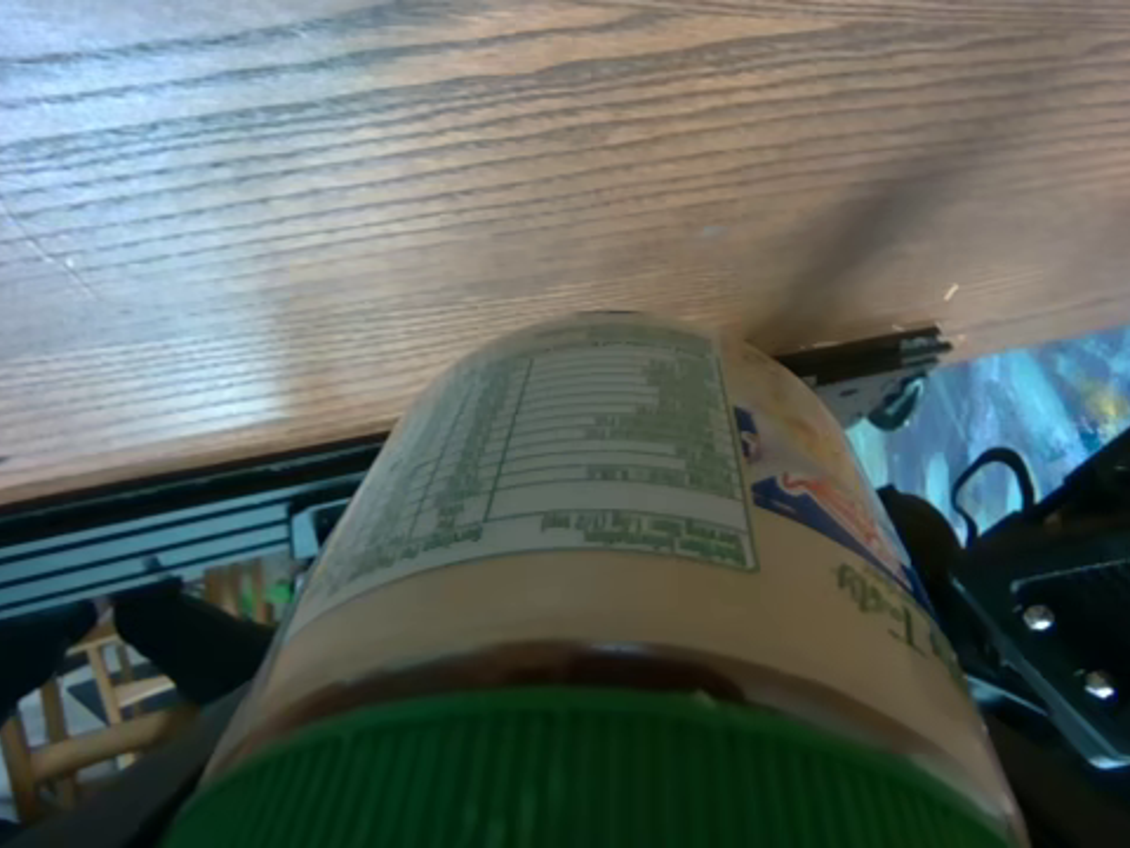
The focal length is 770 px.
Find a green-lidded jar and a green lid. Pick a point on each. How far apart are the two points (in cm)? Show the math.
Green-lidded jar: pixel (615, 656), depth ~ 6.1 cm
Green lid: pixel (504, 766), depth ~ 5.4 cm
Difference across the image ~ 1.0 cm
Depth difference = 6.1 - 5.4 = 0.7 cm
Straight-line distance = sqrt(difference across the image**2 + depth difference**2) = sqrt(1.0**2 + 0.7**2) = 1.2 cm
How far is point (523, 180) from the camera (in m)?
0.263
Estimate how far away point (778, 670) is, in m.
0.062
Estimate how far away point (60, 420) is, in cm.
27.1
